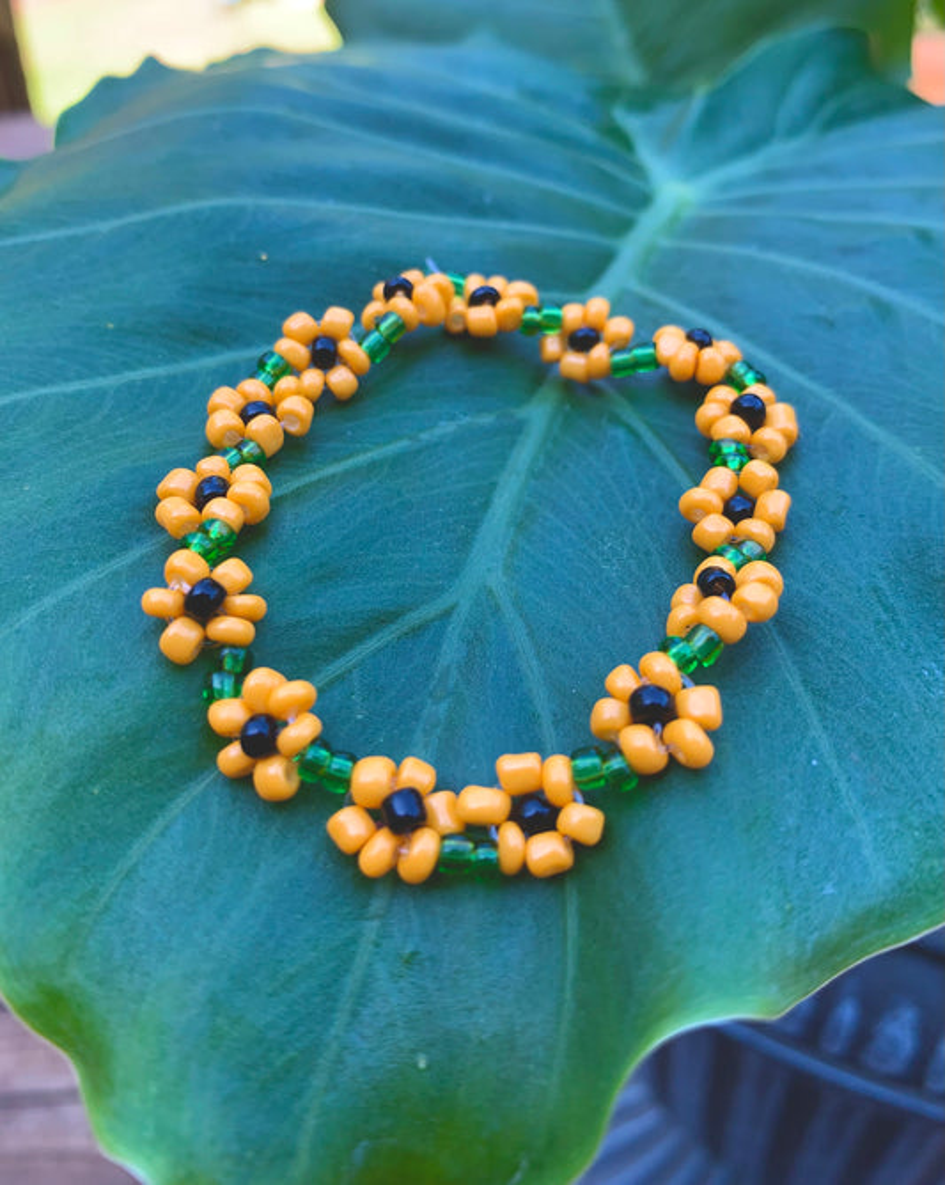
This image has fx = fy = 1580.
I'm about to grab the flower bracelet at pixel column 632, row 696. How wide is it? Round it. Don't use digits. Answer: six centimetres
